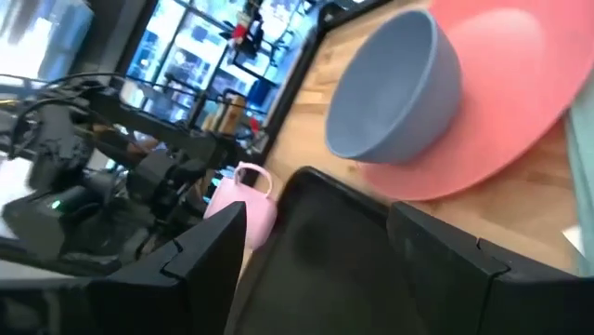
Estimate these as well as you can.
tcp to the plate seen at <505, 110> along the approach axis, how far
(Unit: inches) About 5.6in
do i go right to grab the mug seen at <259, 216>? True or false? False
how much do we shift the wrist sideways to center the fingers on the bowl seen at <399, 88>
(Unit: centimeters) 10.7cm right
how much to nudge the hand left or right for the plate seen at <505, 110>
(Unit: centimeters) 15.6cm right
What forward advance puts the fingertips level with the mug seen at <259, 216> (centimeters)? About 26.0cm
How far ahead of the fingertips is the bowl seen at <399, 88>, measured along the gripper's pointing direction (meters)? About 0.260m
